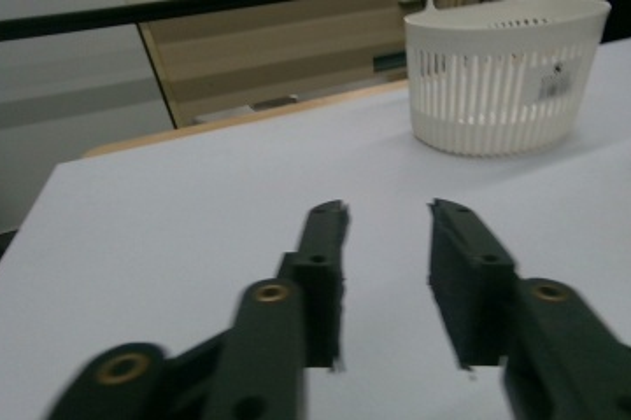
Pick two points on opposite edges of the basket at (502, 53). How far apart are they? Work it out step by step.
Real span ≈ 13.6 cm
Opposite edges: (409, 77), (586, 77)
Span in pixels = 586 − 409 = 177 px
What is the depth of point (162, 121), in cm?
132.5
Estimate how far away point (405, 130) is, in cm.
37.4
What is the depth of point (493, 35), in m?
0.257
